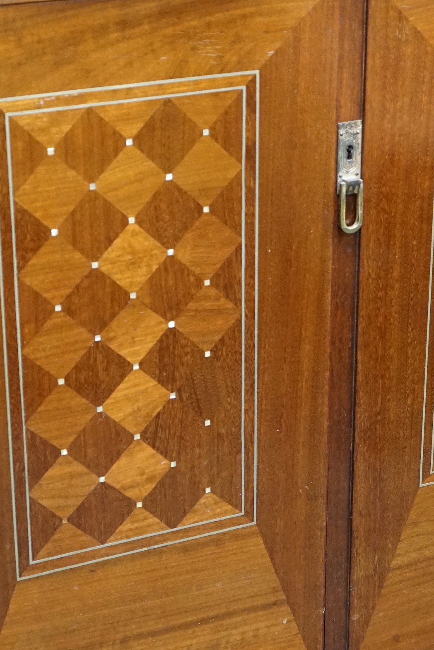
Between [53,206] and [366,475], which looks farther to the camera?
[366,475]

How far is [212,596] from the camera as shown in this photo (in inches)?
78.5

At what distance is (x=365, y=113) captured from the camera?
1855 millimetres

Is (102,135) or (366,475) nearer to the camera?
(102,135)

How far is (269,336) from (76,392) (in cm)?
27

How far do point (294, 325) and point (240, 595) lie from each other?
39 cm

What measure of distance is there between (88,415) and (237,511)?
27cm

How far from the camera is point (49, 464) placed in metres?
1.82

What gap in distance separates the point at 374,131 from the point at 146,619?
0.71 metres

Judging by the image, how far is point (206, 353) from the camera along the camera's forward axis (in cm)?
187

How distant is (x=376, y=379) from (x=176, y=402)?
296 mm

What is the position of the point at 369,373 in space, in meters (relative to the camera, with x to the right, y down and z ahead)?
(0.21, 0.07, 1.99)

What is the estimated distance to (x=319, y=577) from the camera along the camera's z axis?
2.06m

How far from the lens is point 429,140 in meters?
1.91

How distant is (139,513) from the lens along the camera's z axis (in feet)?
6.23

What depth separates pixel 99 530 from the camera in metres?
1.88

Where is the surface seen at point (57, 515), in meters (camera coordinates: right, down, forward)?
(-0.20, 0.24, 1.85)

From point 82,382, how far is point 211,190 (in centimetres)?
28

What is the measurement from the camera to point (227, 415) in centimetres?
192

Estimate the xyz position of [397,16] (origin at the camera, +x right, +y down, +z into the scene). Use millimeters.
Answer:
(226, -387, 1827)
